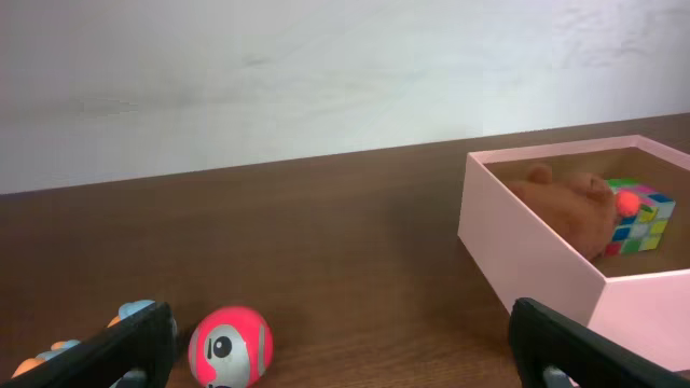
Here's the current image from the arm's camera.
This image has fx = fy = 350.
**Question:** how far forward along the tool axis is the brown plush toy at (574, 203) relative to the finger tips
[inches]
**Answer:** 7.5 in

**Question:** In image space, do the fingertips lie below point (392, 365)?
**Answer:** no

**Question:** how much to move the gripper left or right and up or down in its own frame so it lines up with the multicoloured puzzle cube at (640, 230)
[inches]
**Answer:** 11.0 in right and 4.0 in down

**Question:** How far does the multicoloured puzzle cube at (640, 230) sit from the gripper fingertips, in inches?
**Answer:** 14.4 in

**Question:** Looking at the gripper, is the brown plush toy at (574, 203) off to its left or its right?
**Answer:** right

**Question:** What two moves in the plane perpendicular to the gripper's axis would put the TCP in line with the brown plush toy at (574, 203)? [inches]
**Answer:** 7.6 in right and 2.5 in down

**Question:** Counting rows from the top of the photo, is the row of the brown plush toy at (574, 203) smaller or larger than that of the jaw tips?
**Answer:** smaller

